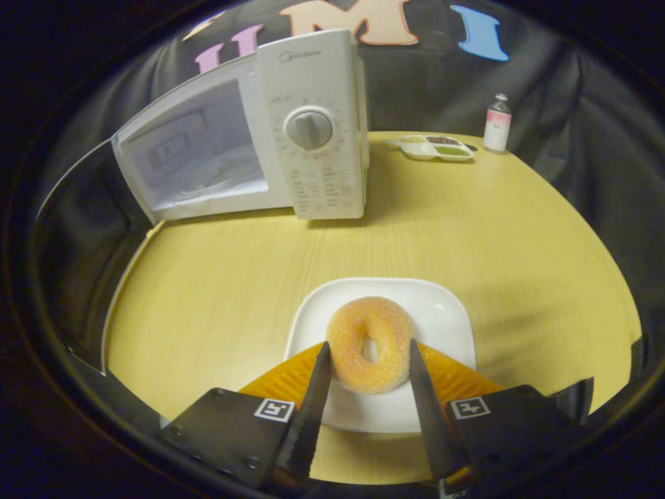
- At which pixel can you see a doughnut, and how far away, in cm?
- (370,342), 14.9 cm
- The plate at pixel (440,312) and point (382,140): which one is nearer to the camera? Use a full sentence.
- Between the plate at pixel (440,312) and point (382,140), the one closer to the camera is the plate at pixel (440,312).
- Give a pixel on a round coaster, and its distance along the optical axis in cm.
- I can't answer that: there isn't a round coaster in the photo.
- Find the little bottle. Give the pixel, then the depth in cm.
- (498,123), 34.2 cm
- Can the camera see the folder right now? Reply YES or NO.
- NO.
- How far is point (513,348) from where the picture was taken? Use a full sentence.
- The picture puts point (513,348) at a depth of 13.0 cm.
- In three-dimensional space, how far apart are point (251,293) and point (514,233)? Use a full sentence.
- Point (251,293) and point (514,233) sit about 34.2 cm from each other.
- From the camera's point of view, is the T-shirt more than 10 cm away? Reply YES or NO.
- I'd need a view that shows the T-shirt, and this one doesn't.
